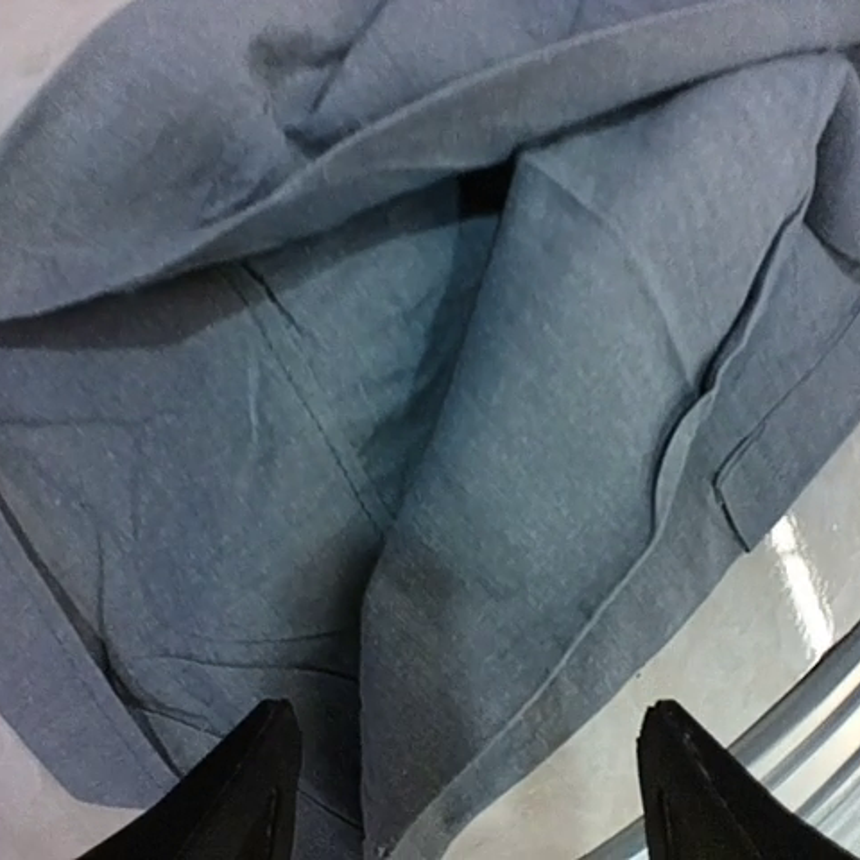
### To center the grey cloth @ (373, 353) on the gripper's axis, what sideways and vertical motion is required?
left by 2.3 cm, up by 4.1 cm

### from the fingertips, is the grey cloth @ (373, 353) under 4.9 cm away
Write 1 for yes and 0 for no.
0

